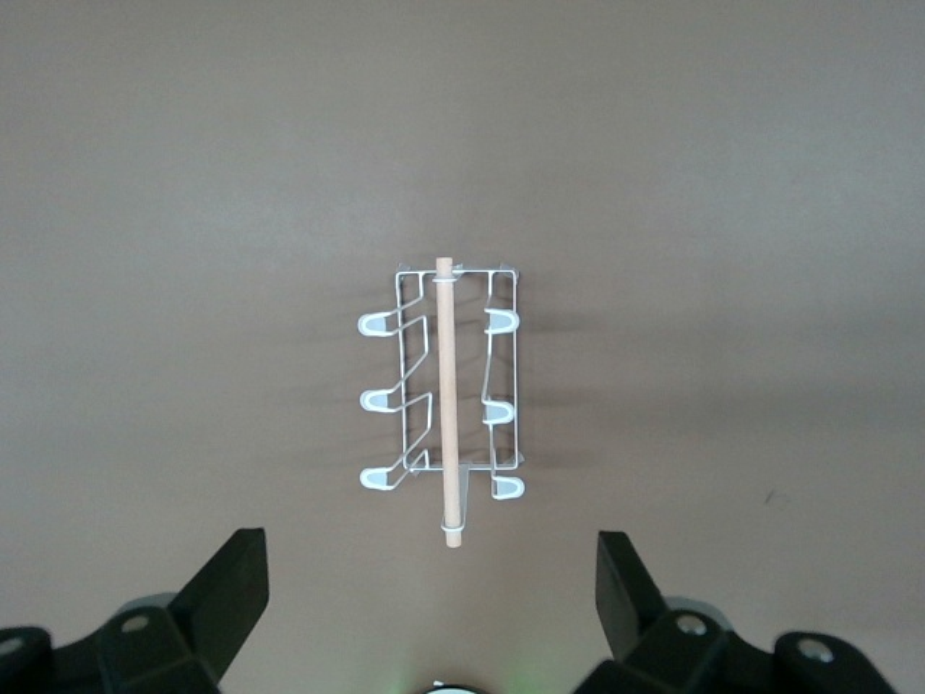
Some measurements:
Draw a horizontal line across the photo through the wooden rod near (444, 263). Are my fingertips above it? No
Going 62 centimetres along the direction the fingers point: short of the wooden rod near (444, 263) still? No
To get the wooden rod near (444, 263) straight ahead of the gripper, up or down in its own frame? Up
